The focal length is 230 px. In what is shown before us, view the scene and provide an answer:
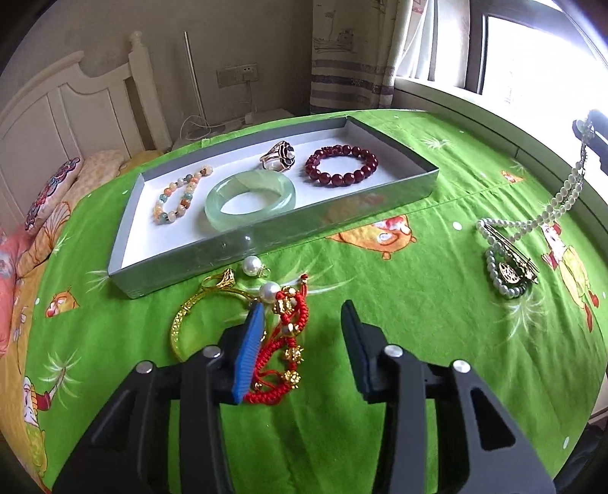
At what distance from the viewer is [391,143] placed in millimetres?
232

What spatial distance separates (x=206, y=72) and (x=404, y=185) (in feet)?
3.222

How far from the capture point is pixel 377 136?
249mm

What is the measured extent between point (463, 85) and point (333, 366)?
3.419 ft

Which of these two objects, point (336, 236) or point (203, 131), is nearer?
point (336, 236)

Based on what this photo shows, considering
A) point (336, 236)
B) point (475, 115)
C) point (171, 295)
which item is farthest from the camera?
point (475, 115)

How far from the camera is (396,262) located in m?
0.158

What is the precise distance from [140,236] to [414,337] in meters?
0.239

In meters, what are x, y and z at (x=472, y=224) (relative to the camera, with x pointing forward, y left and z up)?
(0.178, -0.161, 0.024)

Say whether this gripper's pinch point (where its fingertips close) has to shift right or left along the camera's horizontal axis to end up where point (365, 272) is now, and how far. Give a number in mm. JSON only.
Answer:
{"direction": "right", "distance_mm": 43}

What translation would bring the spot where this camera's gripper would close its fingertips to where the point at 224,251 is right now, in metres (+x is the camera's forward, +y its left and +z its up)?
(0.021, 0.052, 0.034)

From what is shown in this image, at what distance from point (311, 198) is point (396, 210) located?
0.077 metres

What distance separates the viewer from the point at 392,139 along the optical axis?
230mm

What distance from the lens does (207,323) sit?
5.28 inches

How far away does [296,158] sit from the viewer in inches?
10.26

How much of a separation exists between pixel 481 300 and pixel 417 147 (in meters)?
0.242

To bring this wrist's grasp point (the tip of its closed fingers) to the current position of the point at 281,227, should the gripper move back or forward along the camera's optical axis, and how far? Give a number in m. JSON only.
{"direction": "forward", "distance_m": 0.026}

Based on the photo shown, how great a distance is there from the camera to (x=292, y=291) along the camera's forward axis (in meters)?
0.142

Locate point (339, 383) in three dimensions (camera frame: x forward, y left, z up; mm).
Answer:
(108, -19, -70)

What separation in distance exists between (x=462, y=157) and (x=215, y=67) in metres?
0.961

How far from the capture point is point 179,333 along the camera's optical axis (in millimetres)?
129

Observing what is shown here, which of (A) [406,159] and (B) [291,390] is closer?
(B) [291,390]

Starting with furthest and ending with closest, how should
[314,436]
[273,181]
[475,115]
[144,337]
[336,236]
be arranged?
1. [475,115]
2. [273,181]
3. [336,236]
4. [144,337]
5. [314,436]

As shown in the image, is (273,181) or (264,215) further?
(273,181)

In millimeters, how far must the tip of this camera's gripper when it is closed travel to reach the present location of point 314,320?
10

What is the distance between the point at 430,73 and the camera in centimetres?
52.6

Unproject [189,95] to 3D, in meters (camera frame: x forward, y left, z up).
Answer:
(0.738, 0.471, 0.645)
